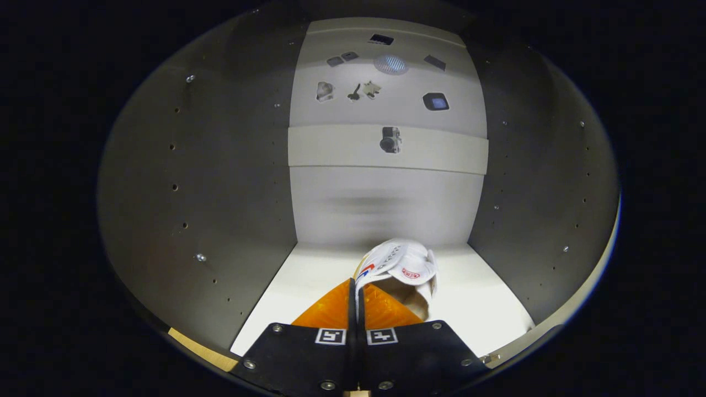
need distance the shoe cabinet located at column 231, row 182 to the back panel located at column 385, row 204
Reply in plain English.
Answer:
Around 9.0 inches.
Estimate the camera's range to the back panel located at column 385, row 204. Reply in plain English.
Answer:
Depth: 11.7 inches.
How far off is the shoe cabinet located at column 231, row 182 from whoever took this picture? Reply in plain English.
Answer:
I'd estimate 5.6 inches.
